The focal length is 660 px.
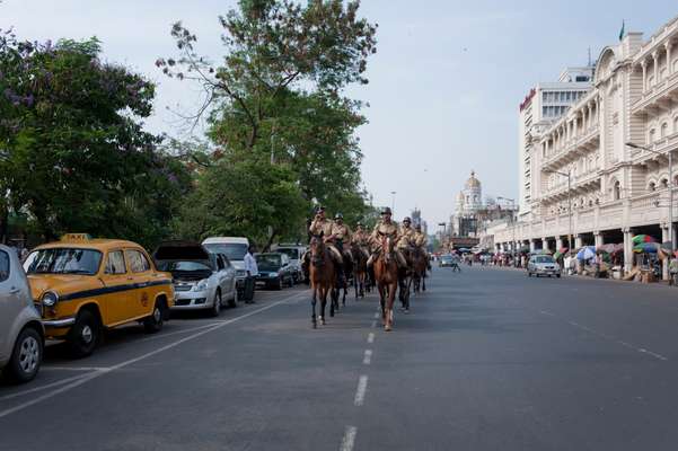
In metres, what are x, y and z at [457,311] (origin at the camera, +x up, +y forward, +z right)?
(-2.39, 18.34, 3.28)

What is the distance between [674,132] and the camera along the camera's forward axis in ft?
152

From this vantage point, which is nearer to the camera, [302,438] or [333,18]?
[302,438]

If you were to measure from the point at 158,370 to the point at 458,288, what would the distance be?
75.3 feet

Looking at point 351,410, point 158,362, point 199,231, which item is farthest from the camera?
point 199,231

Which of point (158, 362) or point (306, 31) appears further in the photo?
point (306, 31)

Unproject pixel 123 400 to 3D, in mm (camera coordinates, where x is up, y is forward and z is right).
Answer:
(-1986, 7504, -2439)

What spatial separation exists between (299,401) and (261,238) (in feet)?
109

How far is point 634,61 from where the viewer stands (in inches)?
2058

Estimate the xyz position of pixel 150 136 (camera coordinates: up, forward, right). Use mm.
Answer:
(2273, 17016, -4836)

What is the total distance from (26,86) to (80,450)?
11.9 metres

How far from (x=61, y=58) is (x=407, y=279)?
34.4ft

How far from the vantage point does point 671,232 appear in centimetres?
3931

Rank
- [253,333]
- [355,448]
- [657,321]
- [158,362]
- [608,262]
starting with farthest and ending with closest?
1. [608,262]
2. [657,321]
3. [253,333]
4. [158,362]
5. [355,448]

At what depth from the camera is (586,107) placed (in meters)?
68.2

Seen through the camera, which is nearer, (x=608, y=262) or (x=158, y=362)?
(x=158, y=362)

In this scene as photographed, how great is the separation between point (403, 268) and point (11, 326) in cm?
985

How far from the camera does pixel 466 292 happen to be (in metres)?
27.3

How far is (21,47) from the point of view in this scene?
13.7m

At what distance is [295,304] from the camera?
2108 cm

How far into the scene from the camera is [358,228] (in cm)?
2492

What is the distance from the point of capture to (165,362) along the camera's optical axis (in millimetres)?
10062

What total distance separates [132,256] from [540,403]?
867 cm
